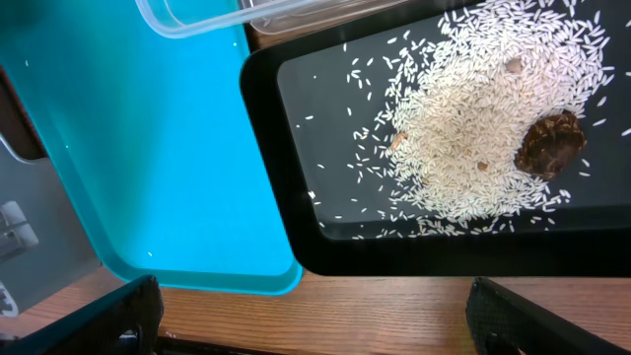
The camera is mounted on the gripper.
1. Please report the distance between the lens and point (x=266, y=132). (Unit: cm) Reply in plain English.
Looking through the camera, point (x=266, y=132) is about 25.4 cm away.
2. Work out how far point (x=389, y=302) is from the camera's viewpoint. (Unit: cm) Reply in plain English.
The range from the camera to point (x=389, y=302) is 30.6 cm.
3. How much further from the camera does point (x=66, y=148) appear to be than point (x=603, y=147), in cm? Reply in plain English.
Point (x=66, y=148) is more remote from the camera than point (x=603, y=147) by 18.5 cm.
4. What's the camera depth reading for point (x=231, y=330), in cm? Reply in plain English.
Relative to the camera, point (x=231, y=330) sits at a depth of 41.3 cm.
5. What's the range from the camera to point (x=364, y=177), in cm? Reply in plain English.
The camera is separated from point (x=364, y=177) by 26.8 cm.
